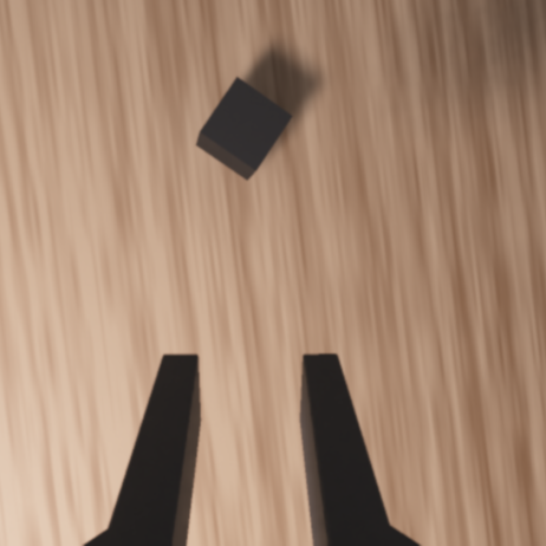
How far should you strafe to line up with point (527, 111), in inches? 5.1 in to the right.
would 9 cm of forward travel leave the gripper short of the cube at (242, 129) Yes.
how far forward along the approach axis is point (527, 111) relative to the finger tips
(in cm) 18.4 cm.
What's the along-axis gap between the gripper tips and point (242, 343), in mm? 120 mm.
